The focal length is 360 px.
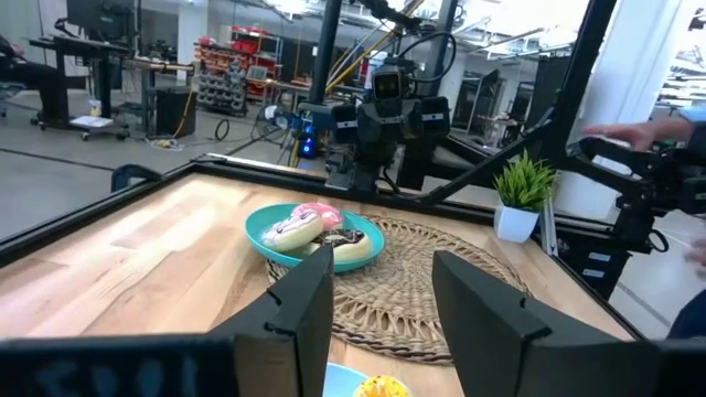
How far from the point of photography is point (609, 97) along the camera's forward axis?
2130 millimetres

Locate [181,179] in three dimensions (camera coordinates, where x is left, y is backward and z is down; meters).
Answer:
(0.265, -0.541, -0.038)

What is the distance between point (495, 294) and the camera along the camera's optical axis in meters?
0.076

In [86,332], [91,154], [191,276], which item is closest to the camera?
[86,332]

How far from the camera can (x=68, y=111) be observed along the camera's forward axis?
3.108 m

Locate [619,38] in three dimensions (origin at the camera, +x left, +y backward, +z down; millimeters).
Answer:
(-1527, -2048, -963)

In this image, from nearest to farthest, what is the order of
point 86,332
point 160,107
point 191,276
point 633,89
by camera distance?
point 86,332 → point 191,276 → point 633,89 → point 160,107

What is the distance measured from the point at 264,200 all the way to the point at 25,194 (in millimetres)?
2179

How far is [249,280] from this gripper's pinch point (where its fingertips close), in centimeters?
27.7

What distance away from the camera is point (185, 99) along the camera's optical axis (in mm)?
3411

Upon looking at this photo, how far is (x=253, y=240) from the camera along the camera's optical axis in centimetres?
38.6

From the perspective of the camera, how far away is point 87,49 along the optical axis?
305.2cm

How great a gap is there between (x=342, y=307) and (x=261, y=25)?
4.113 m

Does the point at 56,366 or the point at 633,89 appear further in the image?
the point at 633,89

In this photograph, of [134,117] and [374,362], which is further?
[134,117]

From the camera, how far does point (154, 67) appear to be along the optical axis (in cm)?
338.5

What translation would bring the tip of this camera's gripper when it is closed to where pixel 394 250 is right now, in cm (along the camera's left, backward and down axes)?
(-3.9, -34.8, 4.1)

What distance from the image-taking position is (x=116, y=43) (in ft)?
10.425

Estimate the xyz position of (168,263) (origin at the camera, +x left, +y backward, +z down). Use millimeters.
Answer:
(189, -358, 60)

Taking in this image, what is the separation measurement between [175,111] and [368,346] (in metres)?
3.656

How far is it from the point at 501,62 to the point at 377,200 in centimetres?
324.9

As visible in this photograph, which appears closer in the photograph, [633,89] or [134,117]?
[633,89]

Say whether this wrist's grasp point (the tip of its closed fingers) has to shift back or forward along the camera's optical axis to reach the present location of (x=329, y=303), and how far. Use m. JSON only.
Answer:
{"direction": "back", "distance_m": 0.022}

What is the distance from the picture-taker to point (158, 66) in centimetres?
339.3

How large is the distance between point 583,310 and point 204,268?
0.418 metres

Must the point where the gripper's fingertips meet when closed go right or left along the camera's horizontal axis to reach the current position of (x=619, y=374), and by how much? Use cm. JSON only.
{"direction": "right", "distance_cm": 2.2}

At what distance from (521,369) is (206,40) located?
15.085ft
